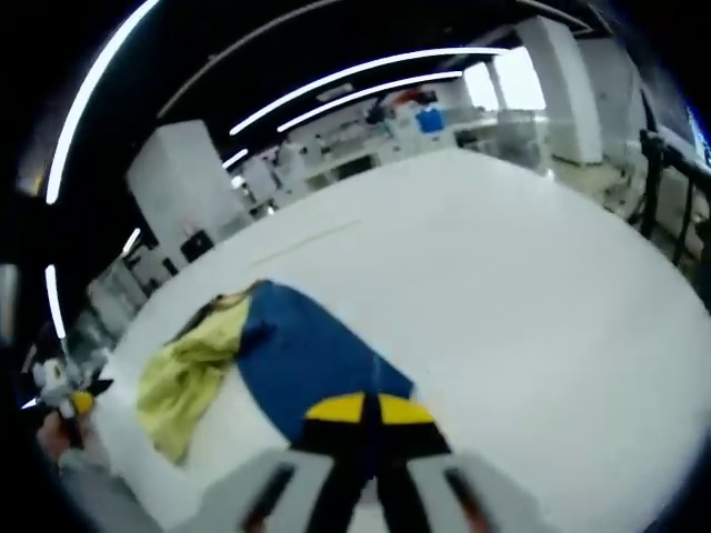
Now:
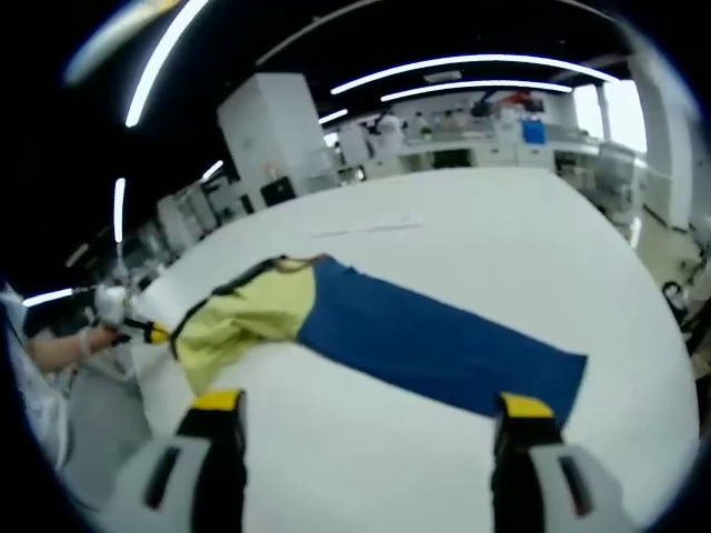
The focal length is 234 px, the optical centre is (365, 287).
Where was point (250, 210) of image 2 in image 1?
[174, 271]
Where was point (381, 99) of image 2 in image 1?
[278, 130]
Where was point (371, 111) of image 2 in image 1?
[270, 145]
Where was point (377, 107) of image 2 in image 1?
[275, 139]
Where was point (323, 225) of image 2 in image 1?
[250, 257]
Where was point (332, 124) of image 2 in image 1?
[236, 167]
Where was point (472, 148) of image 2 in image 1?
[374, 153]
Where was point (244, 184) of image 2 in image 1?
[164, 248]
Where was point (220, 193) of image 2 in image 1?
[143, 264]
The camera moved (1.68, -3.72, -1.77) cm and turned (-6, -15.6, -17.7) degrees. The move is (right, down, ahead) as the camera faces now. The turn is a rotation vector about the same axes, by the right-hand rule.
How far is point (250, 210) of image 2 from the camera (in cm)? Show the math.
In image 1: (174, 271)
Lens distortion: too large to triangulate
Depth by eye: about 316.9 cm
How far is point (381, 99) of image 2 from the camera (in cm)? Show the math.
In image 1: (278, 130)
Lens distortion: too large to triangulate
Depth by eye: about 480.0 cm
